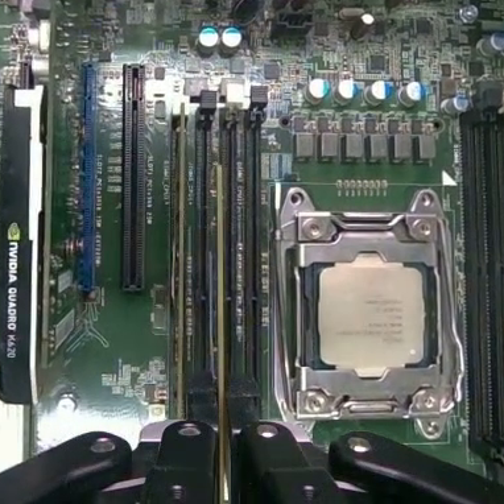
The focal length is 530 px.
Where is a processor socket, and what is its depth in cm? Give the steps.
Location: (367, 321)
Opposite edges: (368, 213), (368, 417)
Span in pixels = 417 - 213 = 204 px
Real span ~ 8.3 cm
Distance = focal length * real span / span in pixels = 530 * 8.3 / 204 = 21.6 cm
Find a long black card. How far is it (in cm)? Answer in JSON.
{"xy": [24, 242], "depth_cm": 14.3}
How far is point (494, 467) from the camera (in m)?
0.207
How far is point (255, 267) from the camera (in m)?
0.213
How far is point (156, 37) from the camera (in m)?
0.220
